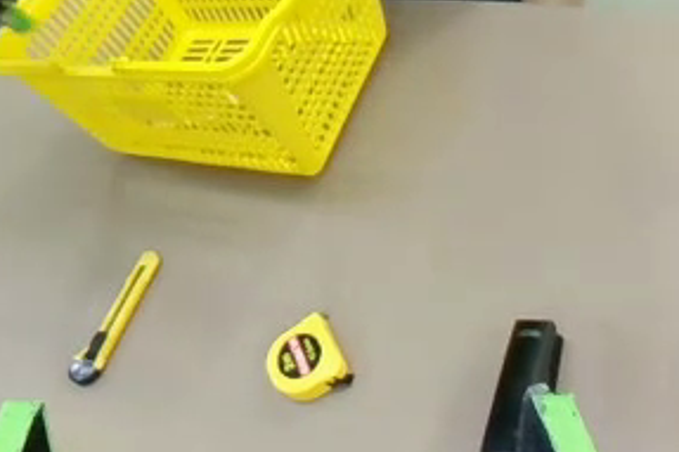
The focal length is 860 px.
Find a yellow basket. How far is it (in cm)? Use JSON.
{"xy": [211, 31], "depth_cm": 100.1}
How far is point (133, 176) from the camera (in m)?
0.92
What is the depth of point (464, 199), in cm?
70.7
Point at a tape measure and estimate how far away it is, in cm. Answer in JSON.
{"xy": [306, 363], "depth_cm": 65.1}
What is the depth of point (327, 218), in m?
0.76
